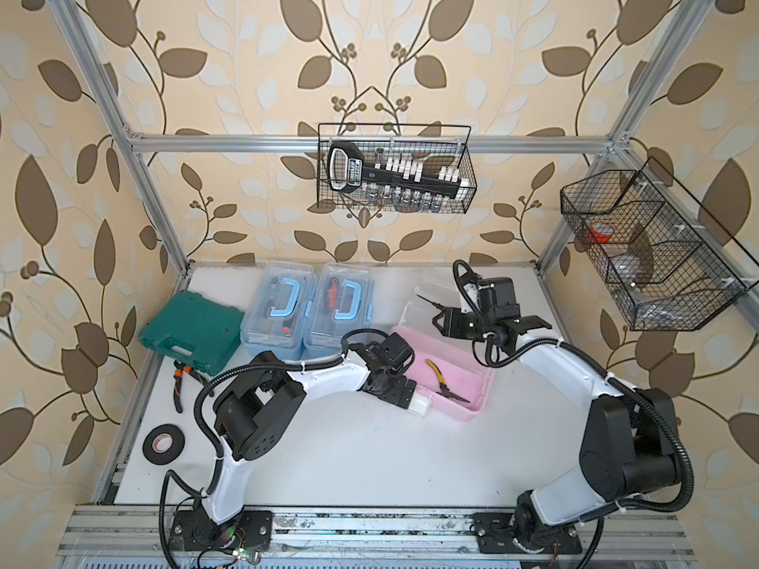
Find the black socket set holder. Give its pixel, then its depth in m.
(347, 172), 0.880 m
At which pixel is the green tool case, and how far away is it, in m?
(204, 333), 1.004 m
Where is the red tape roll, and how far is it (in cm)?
(598, 232), 82.0 cm
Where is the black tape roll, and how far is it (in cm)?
(176, 449), 85.9 cm
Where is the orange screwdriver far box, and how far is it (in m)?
(331, 293), 1.058 m
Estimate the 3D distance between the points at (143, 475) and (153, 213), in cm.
69.0
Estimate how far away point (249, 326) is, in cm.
95.5
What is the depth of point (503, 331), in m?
0.658
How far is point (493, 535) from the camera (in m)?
0.742
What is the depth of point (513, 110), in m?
0.882
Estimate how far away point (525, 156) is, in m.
0.966
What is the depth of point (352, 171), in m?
0.876
